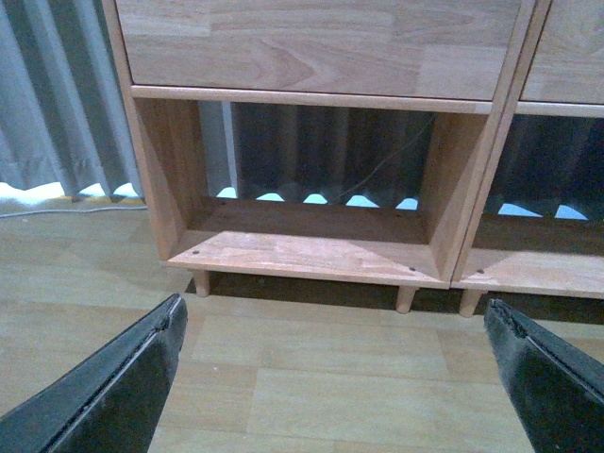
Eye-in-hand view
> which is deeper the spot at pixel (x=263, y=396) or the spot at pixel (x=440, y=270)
The spot at pixel (x=440, y=270)
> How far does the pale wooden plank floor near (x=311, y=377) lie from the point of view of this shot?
Approx. 69.6 centimetres
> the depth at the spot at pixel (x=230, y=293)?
Approx. 86.9 centimetres
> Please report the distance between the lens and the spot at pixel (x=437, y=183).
Approx. 80.5 centimetres
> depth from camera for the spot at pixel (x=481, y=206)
Approx. 66.3 centimetres
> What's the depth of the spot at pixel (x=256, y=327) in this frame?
Approx. 78.9 centimetres
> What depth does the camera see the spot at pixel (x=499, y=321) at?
Approx. 9.6 centimetres
